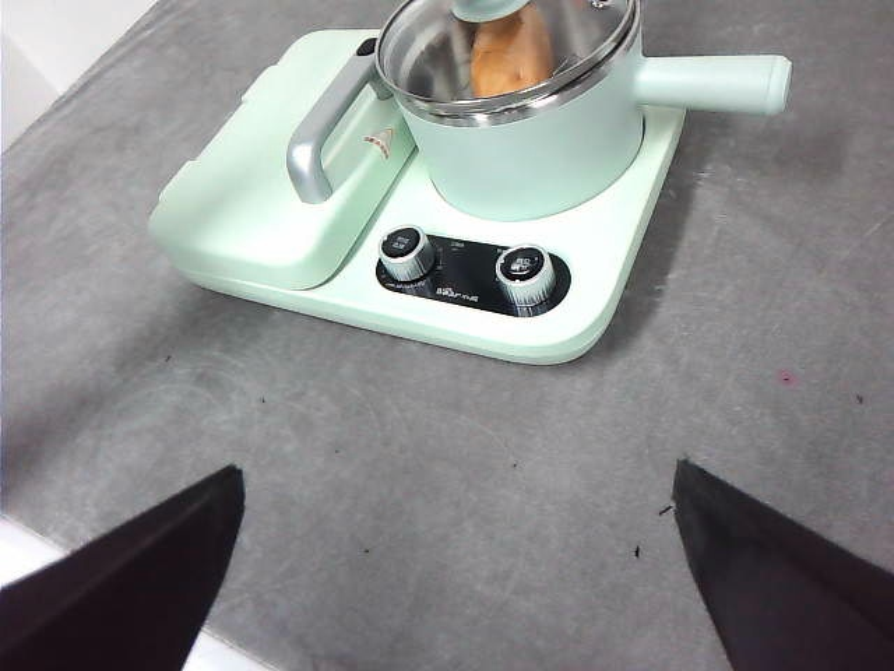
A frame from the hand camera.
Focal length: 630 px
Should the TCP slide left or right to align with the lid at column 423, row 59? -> left
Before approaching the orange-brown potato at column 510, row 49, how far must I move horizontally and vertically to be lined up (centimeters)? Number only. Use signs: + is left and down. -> [-3.1, -9.4]
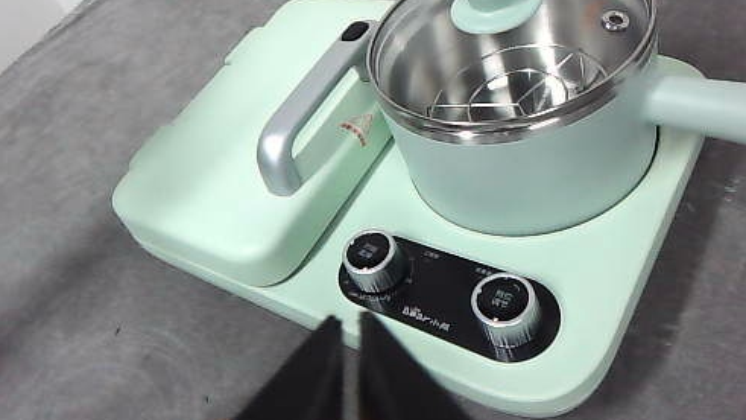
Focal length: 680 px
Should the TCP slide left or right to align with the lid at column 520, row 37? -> right
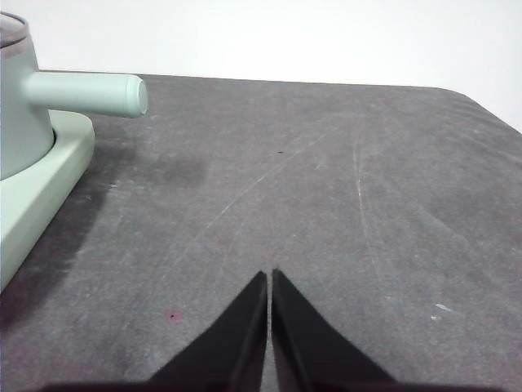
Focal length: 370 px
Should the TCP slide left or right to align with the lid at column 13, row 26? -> left
